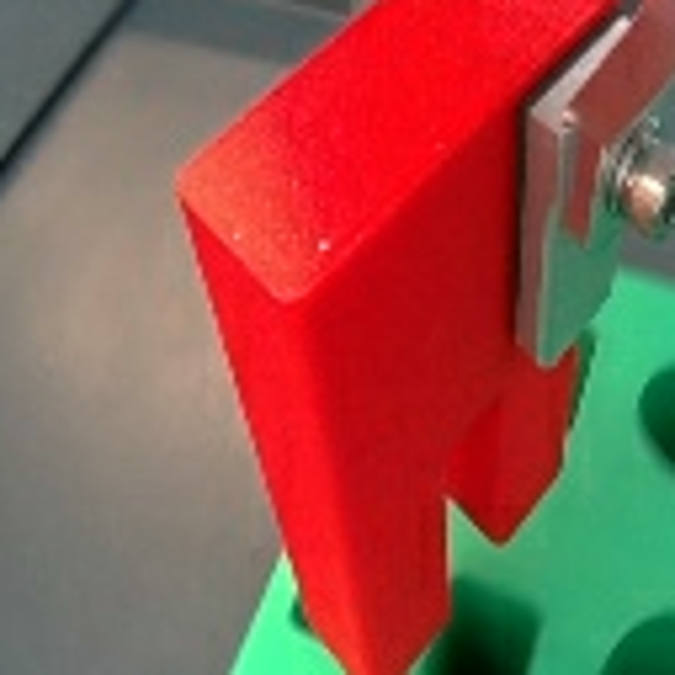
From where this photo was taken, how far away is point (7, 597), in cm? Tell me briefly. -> Seen from the camera, point (7, 597) lies at a depth of 30.9 centimetres.
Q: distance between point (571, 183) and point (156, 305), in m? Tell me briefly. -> As the crow flies, point (571, 183) to point (156, 305) is 0.277 metres.
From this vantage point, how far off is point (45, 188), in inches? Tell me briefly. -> The depth of point (45, 188) is 16.4 inches.
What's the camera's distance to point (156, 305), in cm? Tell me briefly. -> Point (156, 305) is at a depth of 36.8 centimetres.
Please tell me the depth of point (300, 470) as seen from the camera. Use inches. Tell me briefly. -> Along the camera's viewing axis, point (300, 470) is 5.1 inches out.
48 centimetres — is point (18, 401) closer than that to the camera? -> yes
